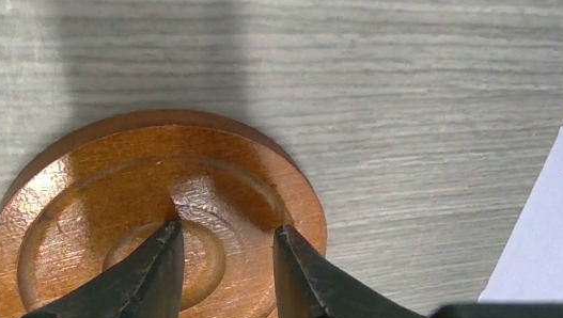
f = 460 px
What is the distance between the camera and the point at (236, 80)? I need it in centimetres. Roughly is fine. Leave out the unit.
13
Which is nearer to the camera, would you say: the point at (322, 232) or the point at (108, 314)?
point at (108, 314)
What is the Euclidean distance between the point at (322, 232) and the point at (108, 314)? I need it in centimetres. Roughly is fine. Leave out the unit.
10
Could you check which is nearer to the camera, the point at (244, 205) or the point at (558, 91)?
point at (244, 205)
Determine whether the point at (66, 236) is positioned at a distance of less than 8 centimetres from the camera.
no
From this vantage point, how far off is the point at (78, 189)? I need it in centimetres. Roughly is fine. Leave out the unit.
13
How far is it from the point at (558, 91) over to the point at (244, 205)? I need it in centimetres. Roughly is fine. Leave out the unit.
12
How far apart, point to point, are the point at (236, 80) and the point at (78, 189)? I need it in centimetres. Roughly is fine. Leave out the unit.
5
